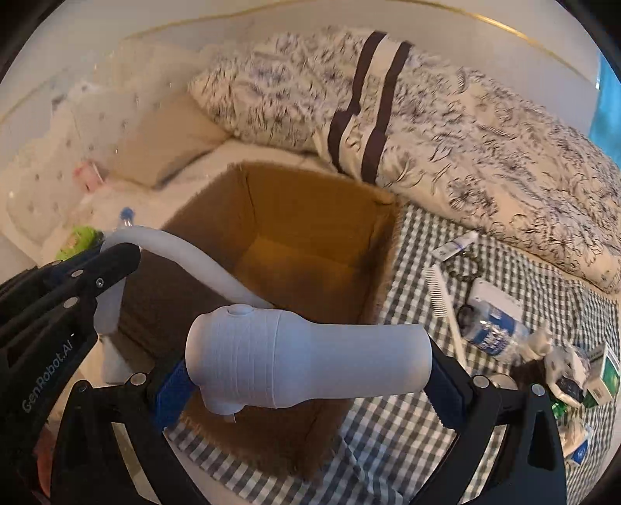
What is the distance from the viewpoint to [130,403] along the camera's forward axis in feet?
0.16

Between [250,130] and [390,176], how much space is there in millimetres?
410

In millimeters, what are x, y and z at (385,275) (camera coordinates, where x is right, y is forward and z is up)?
(60, 186, -11)

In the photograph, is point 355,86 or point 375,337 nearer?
point 375,337

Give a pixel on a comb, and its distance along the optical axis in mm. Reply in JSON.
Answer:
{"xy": [446, 307], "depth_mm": 307}

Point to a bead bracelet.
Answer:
(464, 268)

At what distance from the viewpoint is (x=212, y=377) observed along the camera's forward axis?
75 mm

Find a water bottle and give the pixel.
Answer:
(493,330)

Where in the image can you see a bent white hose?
[202, 264]

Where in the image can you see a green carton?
[603, 369]

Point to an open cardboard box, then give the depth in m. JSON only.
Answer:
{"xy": [310, 202], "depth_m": 0.296}

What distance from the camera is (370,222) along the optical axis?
0.28 metres

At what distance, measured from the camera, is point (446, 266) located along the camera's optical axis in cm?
35.4

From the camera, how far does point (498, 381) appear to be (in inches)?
8.88

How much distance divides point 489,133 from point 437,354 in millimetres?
668

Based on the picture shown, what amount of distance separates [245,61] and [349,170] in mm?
512

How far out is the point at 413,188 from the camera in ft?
1.35

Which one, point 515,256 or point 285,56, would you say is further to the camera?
point 285,56

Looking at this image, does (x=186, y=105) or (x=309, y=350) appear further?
(x=186, y=105)

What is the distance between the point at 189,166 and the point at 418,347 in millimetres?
738

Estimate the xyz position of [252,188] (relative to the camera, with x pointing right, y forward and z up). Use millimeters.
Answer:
(-82, 319, 103)

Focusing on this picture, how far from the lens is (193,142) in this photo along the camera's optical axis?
604 mm

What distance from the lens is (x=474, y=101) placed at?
1.454 feet
